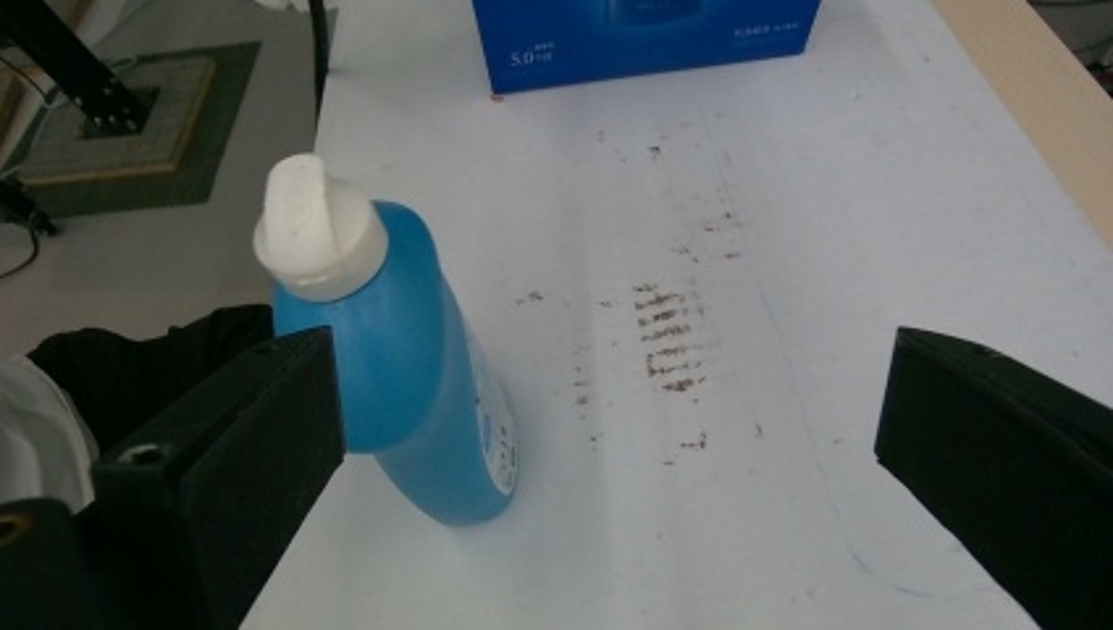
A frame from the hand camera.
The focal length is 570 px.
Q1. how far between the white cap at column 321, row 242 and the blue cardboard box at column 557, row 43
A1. 327 millimetres

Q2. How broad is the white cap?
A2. 34 millimetres

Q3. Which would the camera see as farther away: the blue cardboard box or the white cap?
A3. the blue cardboard box

